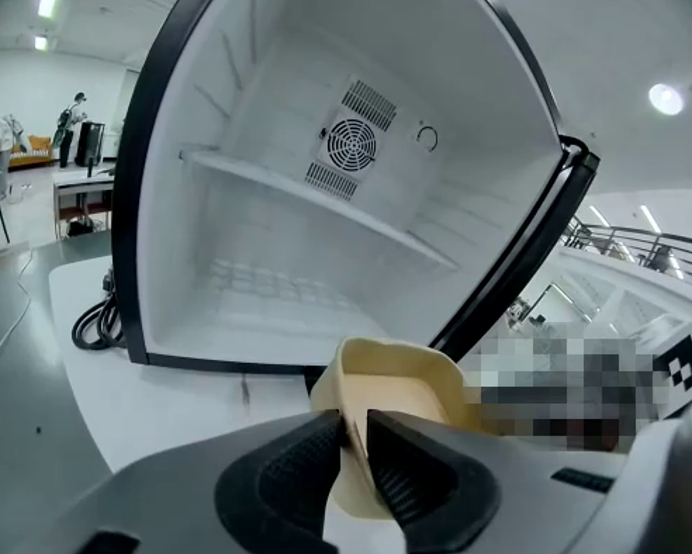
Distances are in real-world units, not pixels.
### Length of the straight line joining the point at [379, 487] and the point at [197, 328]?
About 22.6 centimetres.

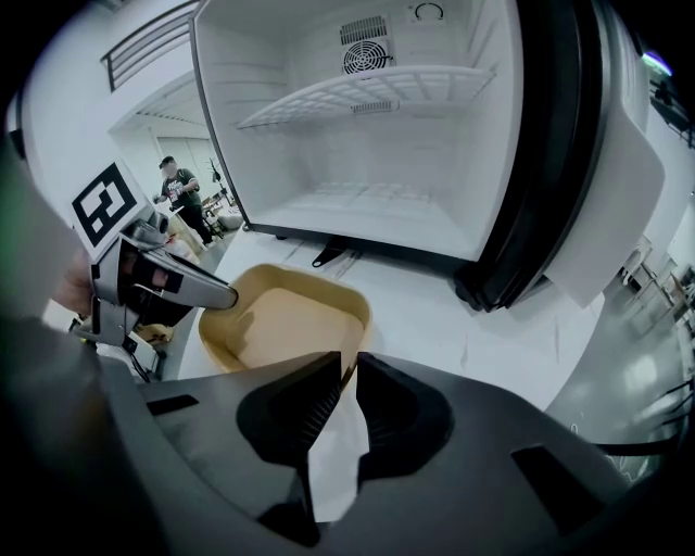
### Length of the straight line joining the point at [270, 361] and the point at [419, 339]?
About 15.3 centimetres.

